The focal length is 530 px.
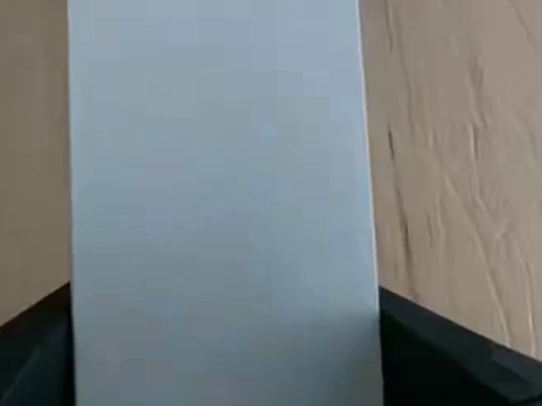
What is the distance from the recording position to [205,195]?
0.08m

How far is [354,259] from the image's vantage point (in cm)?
8.4

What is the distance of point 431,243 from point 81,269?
94mm

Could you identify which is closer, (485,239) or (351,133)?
(351,133)

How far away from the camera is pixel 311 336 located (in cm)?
8.2

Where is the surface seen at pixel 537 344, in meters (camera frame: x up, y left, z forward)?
(-0.034, -0.063, 0.141)

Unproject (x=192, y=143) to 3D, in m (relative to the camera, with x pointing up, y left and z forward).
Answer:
(0.009, 0.012, 0.080)

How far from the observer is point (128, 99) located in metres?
0.08

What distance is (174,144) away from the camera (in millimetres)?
79

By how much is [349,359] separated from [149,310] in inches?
1.22

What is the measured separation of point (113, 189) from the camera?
76 millimetres

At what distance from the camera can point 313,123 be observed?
0.276 ft

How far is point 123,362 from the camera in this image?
75mm

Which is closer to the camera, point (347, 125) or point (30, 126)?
point (347, 125)

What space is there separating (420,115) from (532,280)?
0.161 ft

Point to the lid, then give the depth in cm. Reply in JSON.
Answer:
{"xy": [220, 208], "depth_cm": 7.9}
